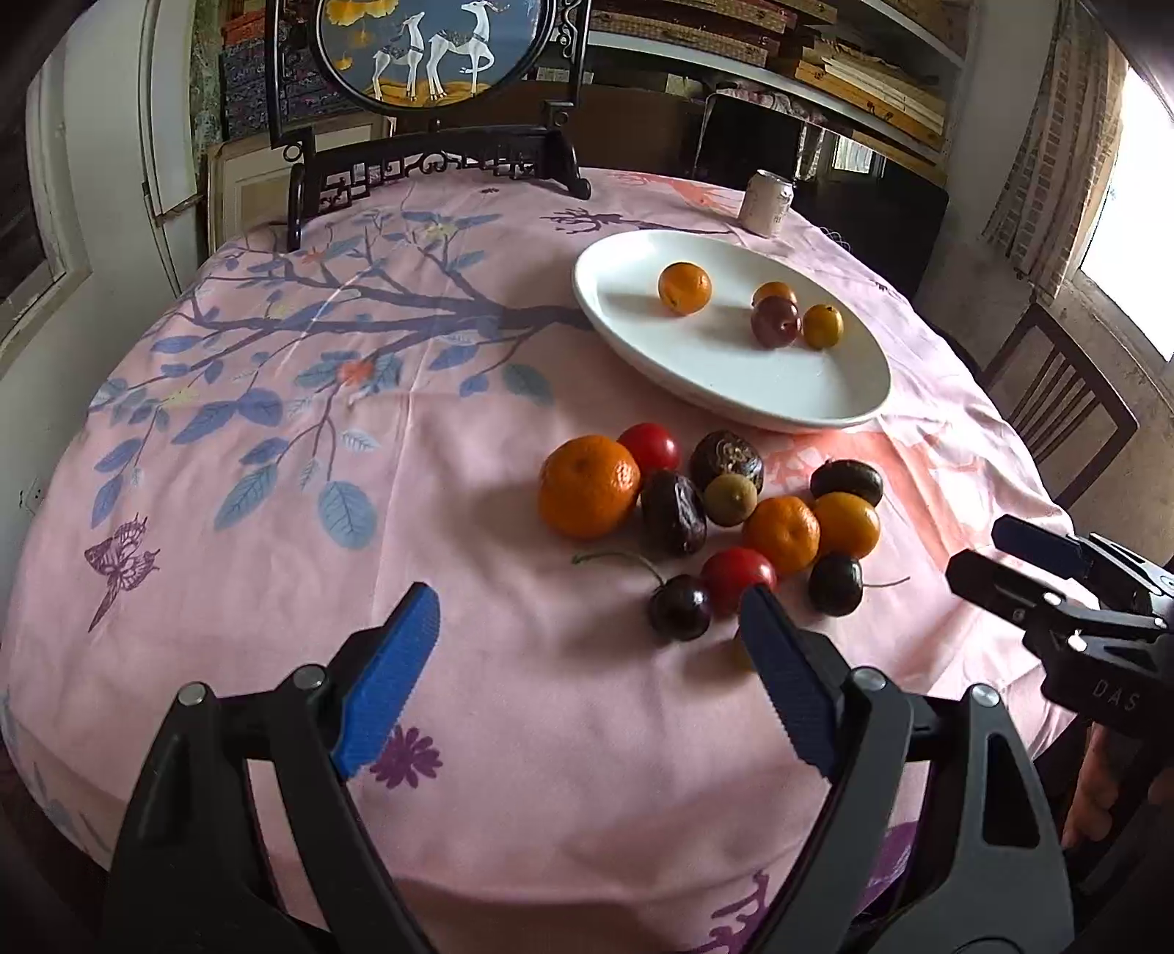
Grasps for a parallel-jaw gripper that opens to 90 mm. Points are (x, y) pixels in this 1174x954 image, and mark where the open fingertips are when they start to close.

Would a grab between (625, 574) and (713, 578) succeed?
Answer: No

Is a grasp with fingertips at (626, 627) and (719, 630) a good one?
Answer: Yes

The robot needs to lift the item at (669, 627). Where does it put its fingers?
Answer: [[630, 583], [721, 652]]

